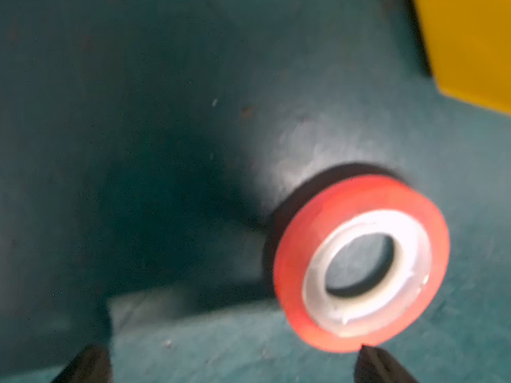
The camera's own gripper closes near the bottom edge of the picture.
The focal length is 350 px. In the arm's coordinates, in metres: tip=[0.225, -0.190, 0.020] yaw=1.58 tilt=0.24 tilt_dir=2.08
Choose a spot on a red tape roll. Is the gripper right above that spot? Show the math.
Red tape roll: pixel (362, 201)
Going straight down, the gripper lands at: (228, 339)
Gap right in the image ≈ 0.033 m
Gap up in the image ≈ 0.043 m
Image right, in the arm's axes = (cos(yaw), sin(yaw)) = (cos(1.58), sin(1.58)) = (-0.009, 1.000)
Image up, in the arm's axes = (-sin(yaw), cos(yaw)) = (-1.000, -0.009)
Move = gap right × image right + gap up × image up = 0.033 × (-0.009, 1.000) + 0.043 × (-1.000, -0.009) = (-0.043, 0.033) m
Target = tip + move = (0.225, -0.190) + (-0.043, 0.033) = (0.182, -0.157) m
Distance to move = √((-0.043)² + 0.033²) = 0.054 m
Lined up (within 0.02 m)? 0.054 ≥ 0.02, so no
